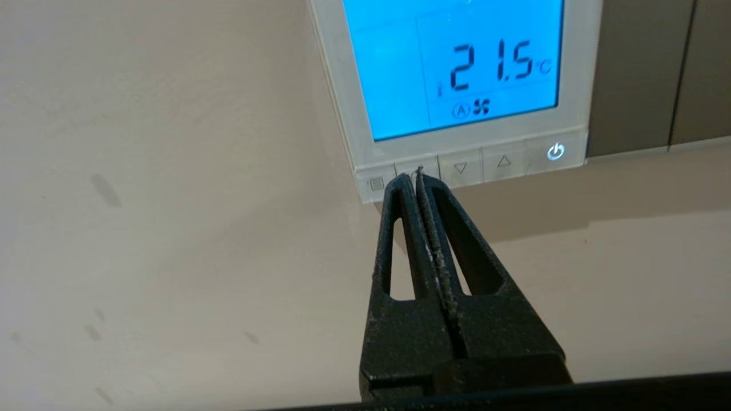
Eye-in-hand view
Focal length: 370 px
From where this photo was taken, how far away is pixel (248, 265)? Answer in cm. Roughly 18.7 centimetres.
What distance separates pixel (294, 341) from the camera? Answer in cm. I'd say 21.7 centimetres.
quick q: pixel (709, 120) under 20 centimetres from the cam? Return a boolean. true
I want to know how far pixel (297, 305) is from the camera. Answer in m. 0.202 metres from the camera.
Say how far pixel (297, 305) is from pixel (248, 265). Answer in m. Approximately 0.036 metres.
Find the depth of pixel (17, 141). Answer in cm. It's 15.4 centimetres away.
